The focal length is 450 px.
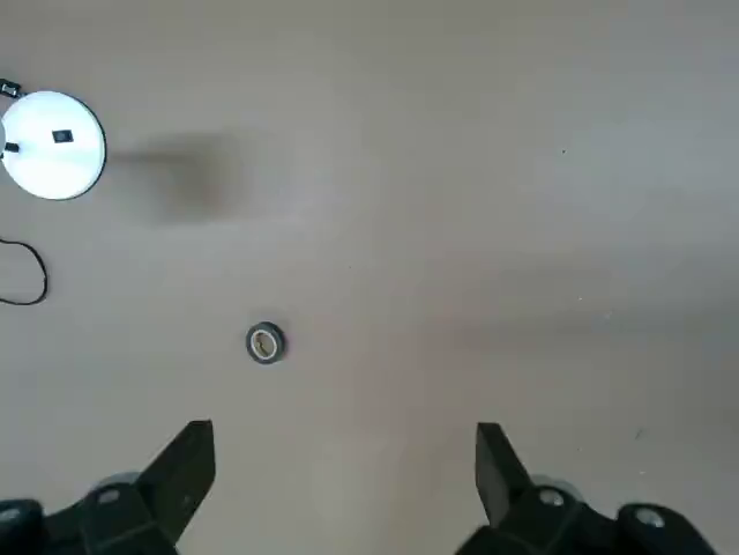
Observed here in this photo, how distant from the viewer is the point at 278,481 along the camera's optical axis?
0.645 metres

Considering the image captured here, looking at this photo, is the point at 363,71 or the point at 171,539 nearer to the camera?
the point at 171,539

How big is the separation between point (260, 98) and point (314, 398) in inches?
16.05

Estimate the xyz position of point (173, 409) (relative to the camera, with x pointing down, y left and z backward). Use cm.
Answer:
(18.0, 28.3, -63.9)

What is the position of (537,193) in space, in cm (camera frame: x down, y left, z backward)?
(-11.7, -21.5, -57.9)

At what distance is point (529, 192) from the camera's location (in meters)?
0.579

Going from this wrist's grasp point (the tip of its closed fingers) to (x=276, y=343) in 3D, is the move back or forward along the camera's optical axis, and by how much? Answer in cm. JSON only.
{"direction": "forward", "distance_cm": 44.3}

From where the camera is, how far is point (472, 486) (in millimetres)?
633

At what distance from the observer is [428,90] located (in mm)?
569

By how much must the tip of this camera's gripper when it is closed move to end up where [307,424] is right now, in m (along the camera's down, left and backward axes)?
(0.148, 0.082, -0.475)

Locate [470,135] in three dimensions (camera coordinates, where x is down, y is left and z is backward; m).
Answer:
(-0.190, -0.127, -0.574)

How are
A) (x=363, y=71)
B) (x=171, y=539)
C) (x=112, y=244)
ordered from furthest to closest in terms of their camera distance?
(x=112, y=244) → (x=363, y=71) → (x=171, y=539)

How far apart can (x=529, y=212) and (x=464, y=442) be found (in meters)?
0.326

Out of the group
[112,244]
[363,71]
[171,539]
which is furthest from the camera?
[112,244]

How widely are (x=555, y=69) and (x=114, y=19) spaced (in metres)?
0.569

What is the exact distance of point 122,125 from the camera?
1.943ft

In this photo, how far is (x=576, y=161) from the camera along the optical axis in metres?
0.572

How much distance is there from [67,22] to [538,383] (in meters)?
0.785

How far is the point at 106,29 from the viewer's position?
1.895ft

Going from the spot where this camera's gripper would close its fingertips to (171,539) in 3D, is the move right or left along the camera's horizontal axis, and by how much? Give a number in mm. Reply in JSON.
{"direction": "left", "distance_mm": 42}

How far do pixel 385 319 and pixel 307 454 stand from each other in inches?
8.89

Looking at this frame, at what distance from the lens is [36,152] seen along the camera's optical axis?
1.907 feet

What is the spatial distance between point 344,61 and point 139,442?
0.603m

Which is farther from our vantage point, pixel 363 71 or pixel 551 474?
pixel 551 474

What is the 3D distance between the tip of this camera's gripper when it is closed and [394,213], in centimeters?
45.9

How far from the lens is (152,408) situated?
0.640 meters

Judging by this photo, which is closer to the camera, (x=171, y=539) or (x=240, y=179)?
(x=171, y=539)
